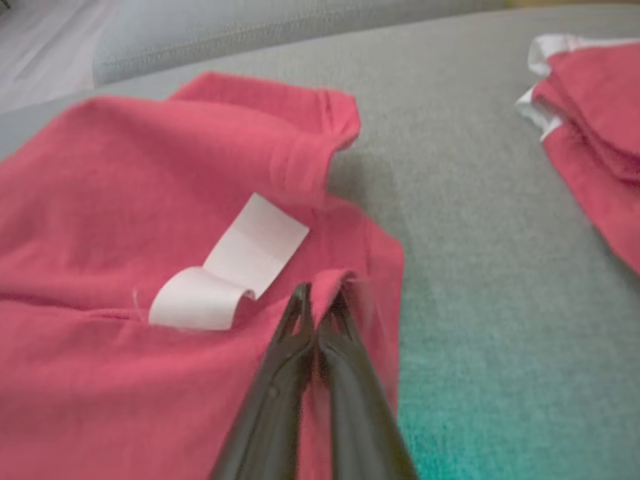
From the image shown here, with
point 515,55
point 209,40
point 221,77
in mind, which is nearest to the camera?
point 221,77

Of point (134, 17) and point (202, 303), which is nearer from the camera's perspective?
point (202, 303)

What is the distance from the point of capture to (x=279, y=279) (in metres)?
0.115

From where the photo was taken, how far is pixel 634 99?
129mm

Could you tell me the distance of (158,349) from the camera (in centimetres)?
10.2

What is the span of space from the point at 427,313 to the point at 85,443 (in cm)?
11.9

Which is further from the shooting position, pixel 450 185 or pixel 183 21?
pixel 183 21

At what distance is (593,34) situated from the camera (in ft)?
0.729

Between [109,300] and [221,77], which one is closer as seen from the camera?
[109,300]

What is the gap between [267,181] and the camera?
0.372 ft

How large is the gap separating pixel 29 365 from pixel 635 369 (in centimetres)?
19.1

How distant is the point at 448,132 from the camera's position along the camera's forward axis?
169 mm

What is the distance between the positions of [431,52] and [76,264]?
0.233m

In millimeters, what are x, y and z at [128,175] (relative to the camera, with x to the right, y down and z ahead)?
(-70, -23, 119)

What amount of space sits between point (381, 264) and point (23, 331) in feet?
0.397

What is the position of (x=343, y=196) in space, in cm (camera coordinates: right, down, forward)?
(1.1, -2.0, 15.2)

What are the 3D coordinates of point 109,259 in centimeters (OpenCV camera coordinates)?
(-7.5, 0.7, 11.3)

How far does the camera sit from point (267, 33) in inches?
15.38

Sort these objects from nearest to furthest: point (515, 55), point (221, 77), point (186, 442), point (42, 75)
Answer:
point (186, 442) < point (221, 77) < point (515, 55) < point (42, 75)

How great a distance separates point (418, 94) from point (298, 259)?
13.2 cm

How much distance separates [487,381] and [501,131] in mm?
122

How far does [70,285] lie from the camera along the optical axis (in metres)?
0.107

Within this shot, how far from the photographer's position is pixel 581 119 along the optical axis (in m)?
0.139
